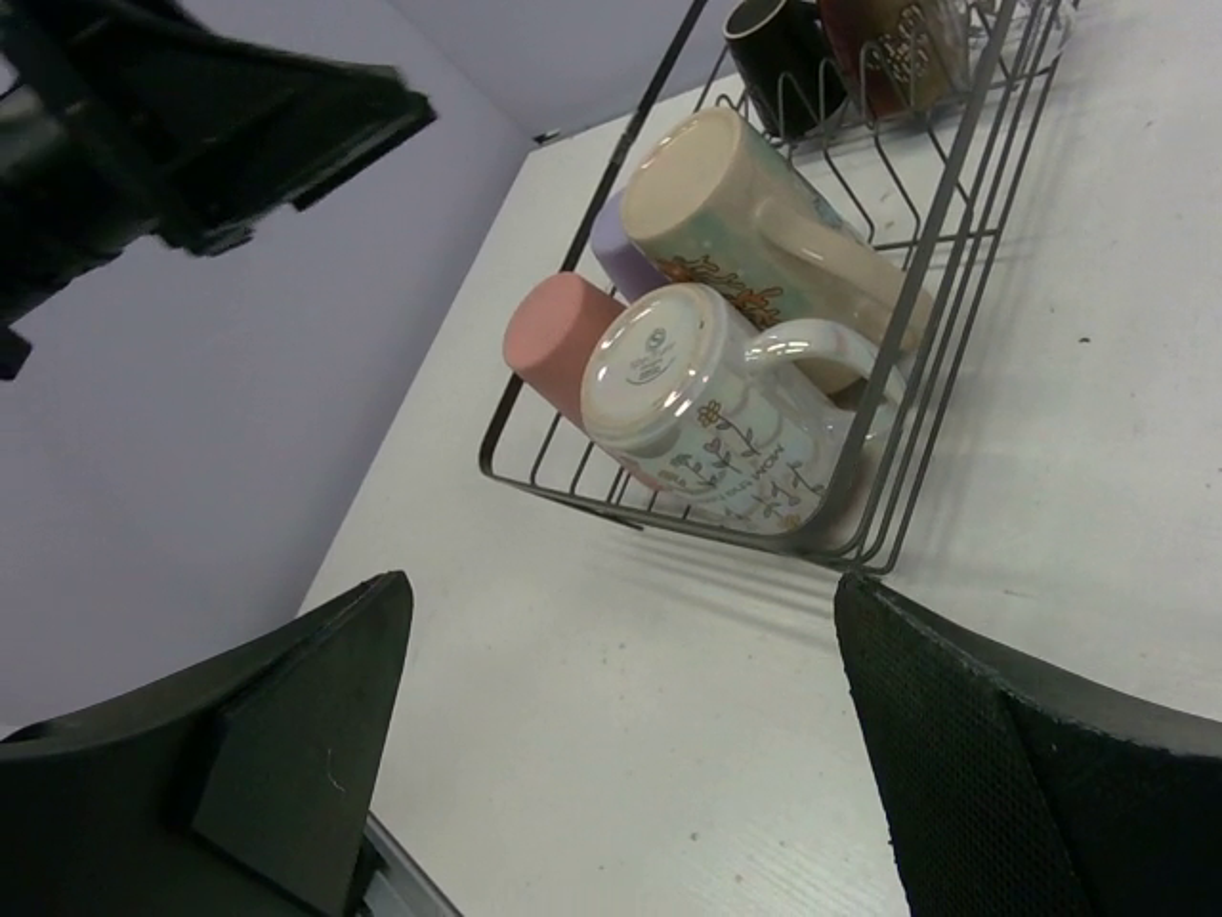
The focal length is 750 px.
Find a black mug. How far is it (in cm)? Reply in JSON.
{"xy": [774, 37], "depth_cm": 48.1}
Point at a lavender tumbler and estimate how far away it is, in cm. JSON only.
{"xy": [625, 266], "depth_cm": 42.5}
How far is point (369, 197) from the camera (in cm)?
85.2
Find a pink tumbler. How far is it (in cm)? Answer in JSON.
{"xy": [558, 325], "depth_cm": 37.9}
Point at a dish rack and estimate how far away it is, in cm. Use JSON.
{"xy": [940, 199], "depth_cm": 30.7}
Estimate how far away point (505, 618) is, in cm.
55.9
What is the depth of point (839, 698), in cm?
35.8
